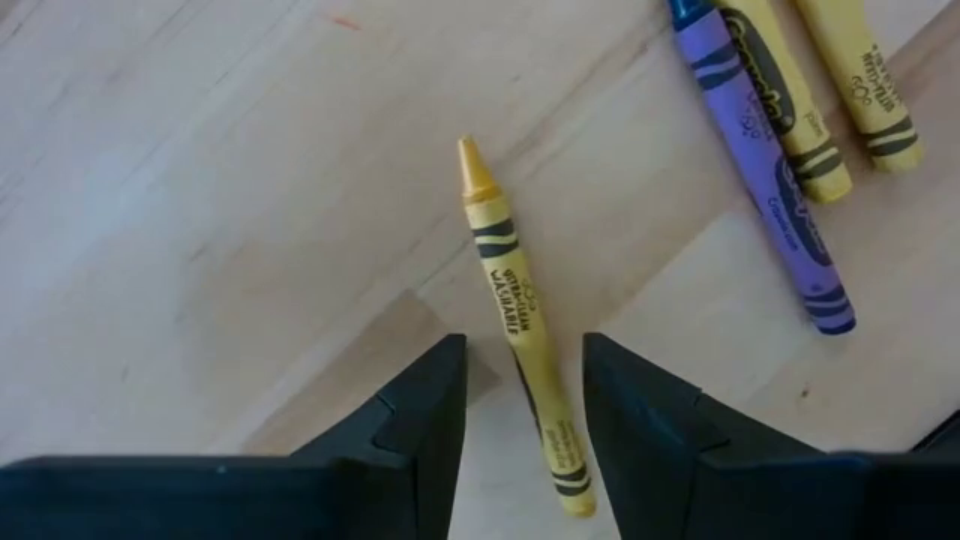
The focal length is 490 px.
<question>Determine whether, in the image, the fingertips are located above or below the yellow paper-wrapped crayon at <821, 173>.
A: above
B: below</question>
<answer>B</answer>
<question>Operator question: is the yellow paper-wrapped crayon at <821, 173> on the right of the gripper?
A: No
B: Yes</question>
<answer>B</answer>
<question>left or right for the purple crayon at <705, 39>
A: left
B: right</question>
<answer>B</answer>
